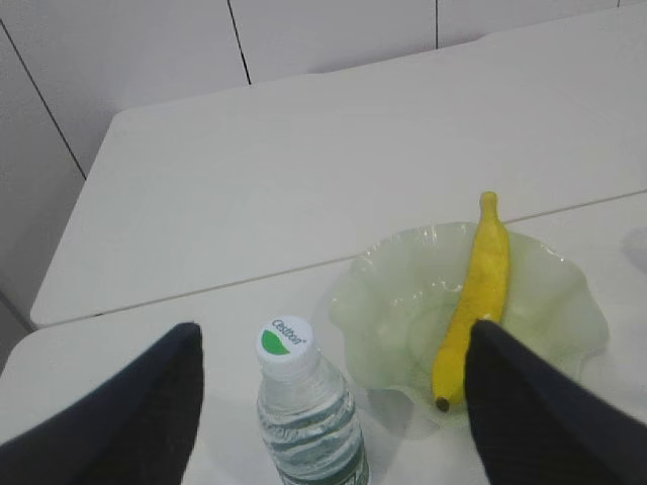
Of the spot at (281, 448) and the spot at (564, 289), the spot at (281, 448) is higher.
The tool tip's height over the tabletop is 27.8 cm.
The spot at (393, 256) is 4.4 cm above the tabletop.
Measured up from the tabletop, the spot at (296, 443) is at 11.6 cm.
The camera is 37.7 cm above the tabletop.
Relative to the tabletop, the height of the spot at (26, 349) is 0.0 cm.
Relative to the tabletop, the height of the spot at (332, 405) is 13.0 cm.
